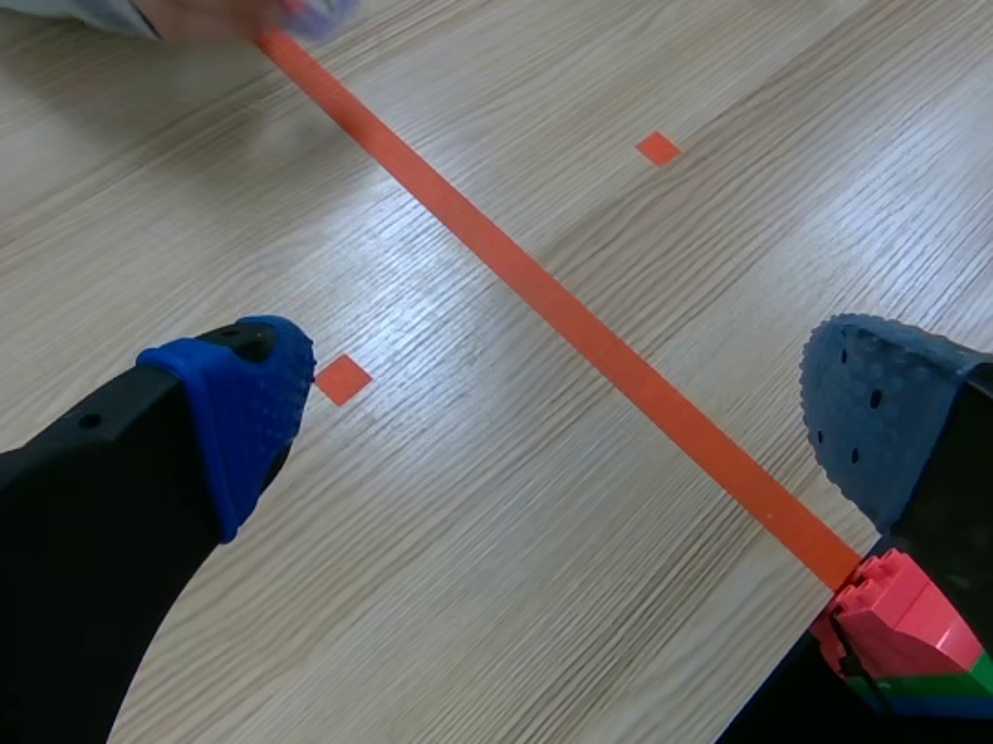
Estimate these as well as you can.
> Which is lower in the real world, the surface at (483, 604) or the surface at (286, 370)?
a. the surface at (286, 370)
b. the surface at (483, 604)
b
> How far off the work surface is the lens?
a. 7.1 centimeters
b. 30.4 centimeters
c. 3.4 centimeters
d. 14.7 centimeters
b
